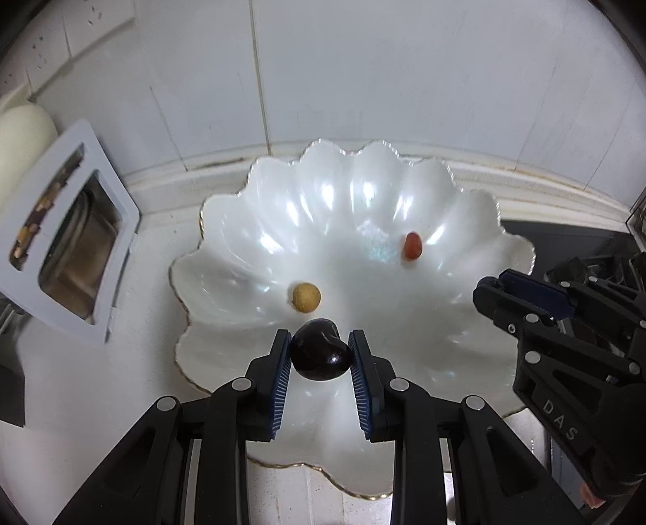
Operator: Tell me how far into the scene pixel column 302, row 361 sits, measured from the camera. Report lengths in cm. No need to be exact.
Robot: Approximately 10 cm.
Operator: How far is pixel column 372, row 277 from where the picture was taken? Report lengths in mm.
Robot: Approximately 225 mm.
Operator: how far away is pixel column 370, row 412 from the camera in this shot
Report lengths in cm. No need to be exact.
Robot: Approximately 6 cm.
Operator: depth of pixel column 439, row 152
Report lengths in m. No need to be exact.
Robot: Approximately 0.27 m.
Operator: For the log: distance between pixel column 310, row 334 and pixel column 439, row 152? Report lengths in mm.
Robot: Approximately 275 mm.
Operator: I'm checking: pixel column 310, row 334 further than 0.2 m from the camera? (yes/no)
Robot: No.
